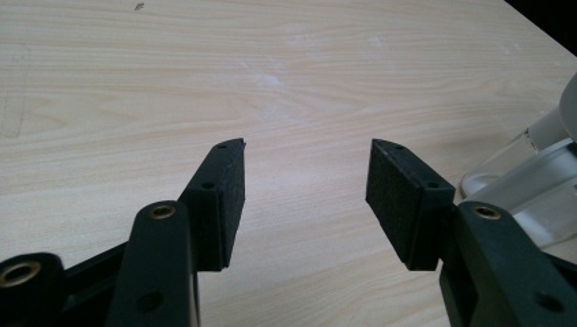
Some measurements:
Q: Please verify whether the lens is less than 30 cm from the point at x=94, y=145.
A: yes
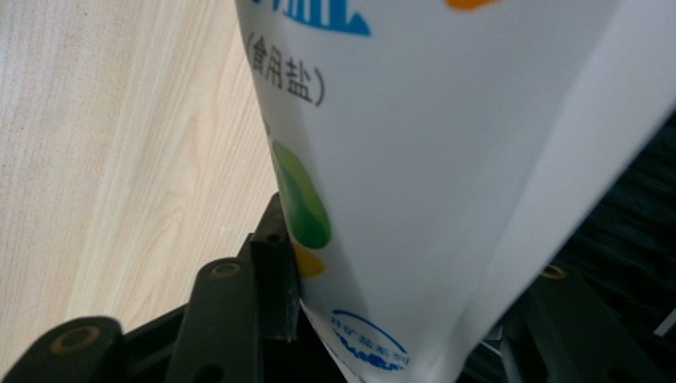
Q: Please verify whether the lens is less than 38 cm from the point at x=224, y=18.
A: yes
